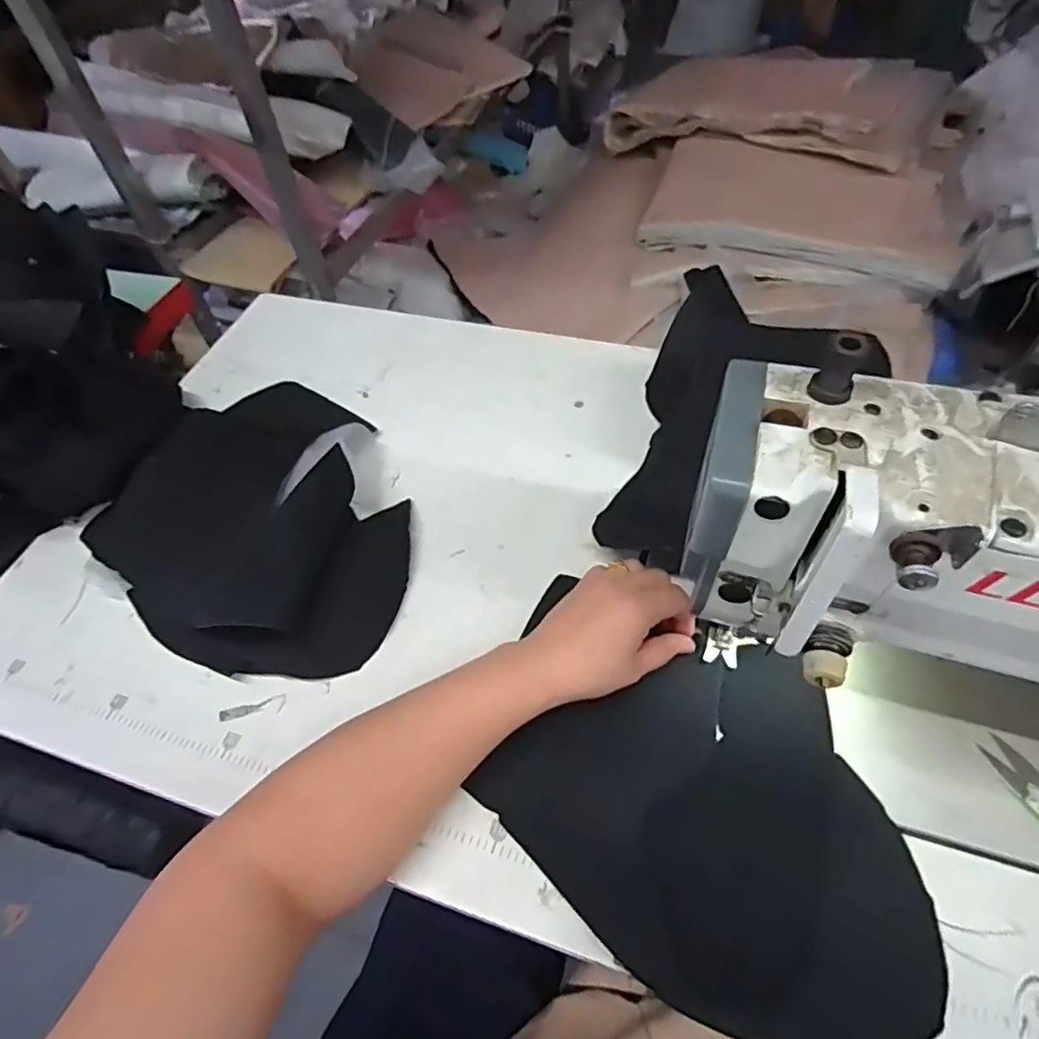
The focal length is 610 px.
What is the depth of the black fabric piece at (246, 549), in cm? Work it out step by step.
Edges: (81, 533), (411, 531)
Physical size ≈ 28.1 cm
Size in the image = √((411 − 81)² + (533 − 531)²) = 330 px
Distance from the camera = focal length × physical size / size in the image = 610 × 28.1 / 330 = 51.9 cm
